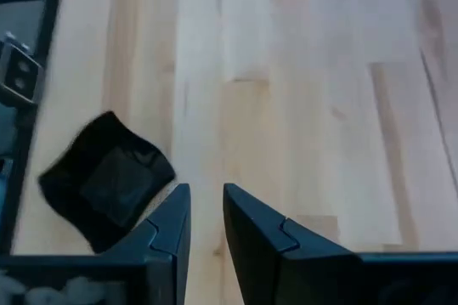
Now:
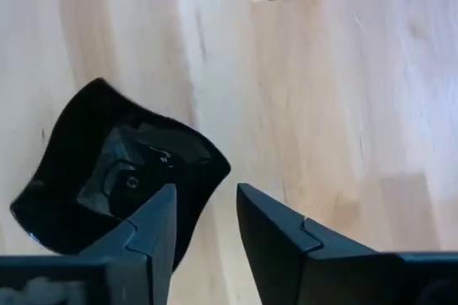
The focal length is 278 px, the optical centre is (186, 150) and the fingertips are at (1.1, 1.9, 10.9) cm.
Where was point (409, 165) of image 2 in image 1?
[325, 209]
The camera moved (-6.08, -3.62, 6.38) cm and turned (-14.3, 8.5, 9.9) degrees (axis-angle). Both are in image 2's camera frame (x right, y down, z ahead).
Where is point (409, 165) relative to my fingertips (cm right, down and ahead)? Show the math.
Same point in image 1: (325, 209)
Lens distortion: small
Corrected for the turn = (325, 209) rotated by (14.3, -8.5, -9.9) degrees = (277, 118)
Disparity in x = 277 − 409 = -132 px
Pixels from centre = 277 − 186 = 91 px
Depth = (focal length × move right − pixels from centre × move ahead) ÷ disparity = (278 × (-6.08) − 91 × 6.38) ÷ (-132) = (-1690.24 − 580.58) ÷ (-132) = -2270.82 ÷ (-132) = 17.2 cm
Right of the camera ≈ 14.0 cm
Down from the camera ≈ 0.9 cm
From the fingertips = (right, down, depth) − fingertips = (14.0, 0.9, 17.2) − (1.1, 1.9, 10.9) = (12.9, -1.0, 6.3) cm
Between the fingers? no
